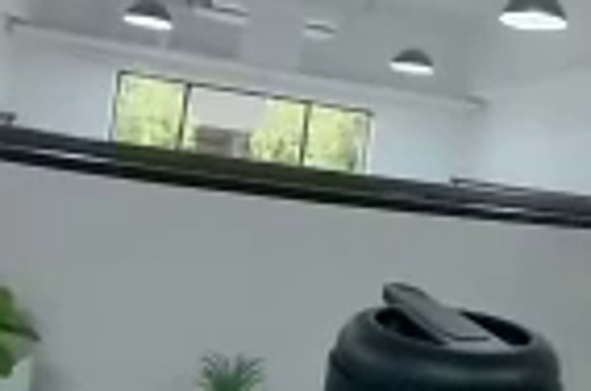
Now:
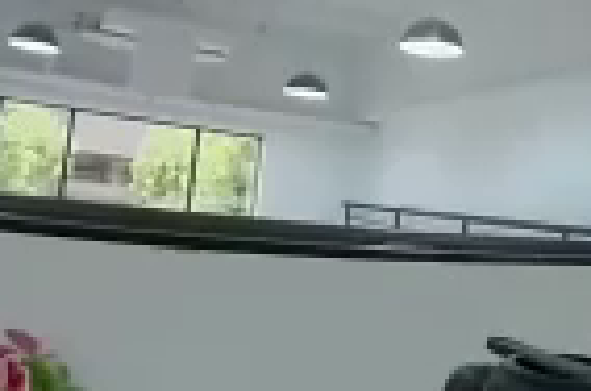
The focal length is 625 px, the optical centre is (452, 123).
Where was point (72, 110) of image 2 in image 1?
[189, 84]
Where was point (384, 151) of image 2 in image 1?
[492, 128]
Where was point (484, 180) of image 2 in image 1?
[588, 159]
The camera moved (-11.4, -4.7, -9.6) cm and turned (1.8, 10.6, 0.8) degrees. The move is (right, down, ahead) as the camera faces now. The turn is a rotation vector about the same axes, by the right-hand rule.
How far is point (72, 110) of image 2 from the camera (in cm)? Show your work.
Match in image 1: (189, 84)
Lens distortion: too large to triangulate
Depth ≈ 538.1 cm
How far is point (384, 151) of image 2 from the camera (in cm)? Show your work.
Match in image 1: (492, 128)
Lens distortion: small
Without the rotation = (492, 128) rotated by (-1.8, -10.6, -0.8) degrees = (376, 148)
Disparity in x = 376 - 384 = -8 px, too small to triangulate
Depth ≈ 688.0 cm
